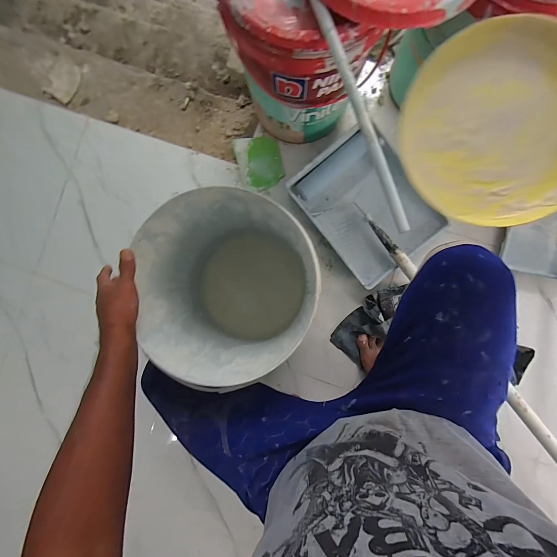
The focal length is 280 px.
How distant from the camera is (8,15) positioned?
1.024 meters

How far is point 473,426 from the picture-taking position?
0.395 meters

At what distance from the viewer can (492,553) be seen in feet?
0.620

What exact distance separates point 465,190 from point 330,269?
0.505m

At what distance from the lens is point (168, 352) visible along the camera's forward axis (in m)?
0.484

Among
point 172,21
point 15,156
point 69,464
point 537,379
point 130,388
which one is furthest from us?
point 172,21

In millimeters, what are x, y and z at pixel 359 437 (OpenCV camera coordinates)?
(114, 223, 395)

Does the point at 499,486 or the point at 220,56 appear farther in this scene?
the point at 220,56

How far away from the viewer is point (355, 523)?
0.761ft

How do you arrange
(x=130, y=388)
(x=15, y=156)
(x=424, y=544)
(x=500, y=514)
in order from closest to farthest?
1. (x=424, y=544)
2. (x=500, y=514)
3. (x=130, y=388)
4. (x=15, y=156)

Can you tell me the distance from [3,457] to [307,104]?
144.9 centimetres

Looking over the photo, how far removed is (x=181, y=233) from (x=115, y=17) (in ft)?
3.571

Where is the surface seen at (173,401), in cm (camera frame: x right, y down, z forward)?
(-19.3, 22.8, 51.9)

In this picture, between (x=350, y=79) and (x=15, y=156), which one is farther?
(x=15, y=156)

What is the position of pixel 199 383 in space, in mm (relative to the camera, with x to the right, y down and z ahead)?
(-126, 166, 447)

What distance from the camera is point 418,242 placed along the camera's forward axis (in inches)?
28.69

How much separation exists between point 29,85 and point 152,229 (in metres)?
0.958

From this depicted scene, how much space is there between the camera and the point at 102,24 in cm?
105.3

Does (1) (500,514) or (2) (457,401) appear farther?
(2) (457,401)

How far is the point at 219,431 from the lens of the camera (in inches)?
19.72

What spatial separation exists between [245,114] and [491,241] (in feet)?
2.544

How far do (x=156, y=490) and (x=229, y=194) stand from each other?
87.9cm

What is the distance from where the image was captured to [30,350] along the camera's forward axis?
82.8cm
